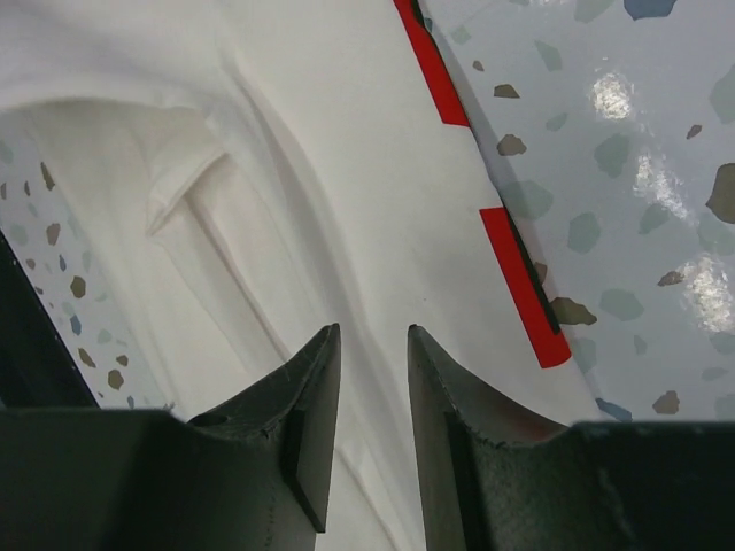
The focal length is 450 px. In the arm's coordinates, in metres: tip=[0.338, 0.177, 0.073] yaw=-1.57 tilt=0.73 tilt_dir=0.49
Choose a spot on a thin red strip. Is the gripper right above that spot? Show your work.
Thin red strip: at (549, 347)
Where the gripper would land: (428, 289)
Gap right in the image: about 0.054 m
Gap up in the image: about -0.019 m
Image right, in the arm's axes = (cos(yaw), sin(yaw)) = (cos(-1.57), sin(-1.57)) = (0.001, -1.000)
Image up, in the arm's axes = (-sin(yaw), cos(yaw)) = (1.000, 0.001)
Move = gap right * image right + gap up * image up = 0.054 * (0.001, -1.000) + (-0.019) * (1.000, 0.001) = (-0.019, -0.054) m
Goal = tip + move = (0.338, 0.177) + (-0.019, -0.054) = (0.319, 0.123) m
Length of the move = sqrt((-0.019)^2 + (-0.054)^2) = 0.057 m
Lined up (within 0.02 m)? 0.057 >= 0.02, so no
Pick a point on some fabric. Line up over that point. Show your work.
Fabric: at (289, 189)
Where the gripper would land: (428, 289)
Gap right in the image: about -0.068 m
Gap up in the image: about 0.044 m
Image right, in the arm's axes = (cos(yaw), sin(yaw)) = (cos(-1.57), sin(-1.57)) = (0.001, -1.000)
Image up, in the arm's axes = (-sin(yaw), cos(yaw)) = (1.000, 0.001)
Move = gap right * image right + gap up * image up = -0.068 * (0.001, -1.000) + 0.044 * (1.000, 0.001) = (0.044, 0.068) m
Goal = tip + move = (0.338, 0.177) + (0.044, 0.068) = (0.382, 0.245) m
Length of the move = sqrt(0.044^2 + 0.068^2) = 0.081 m
Lined up to begin with (within 0.02 m)? 0.081 >= 0.02, so no
